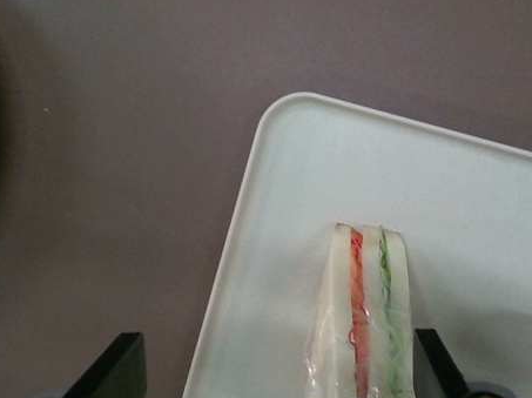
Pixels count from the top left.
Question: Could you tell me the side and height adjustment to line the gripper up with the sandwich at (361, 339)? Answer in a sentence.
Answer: You'd go 4.0 cm to the right and 5.3 cm down.

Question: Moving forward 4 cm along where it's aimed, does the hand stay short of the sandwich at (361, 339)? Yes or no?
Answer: yes

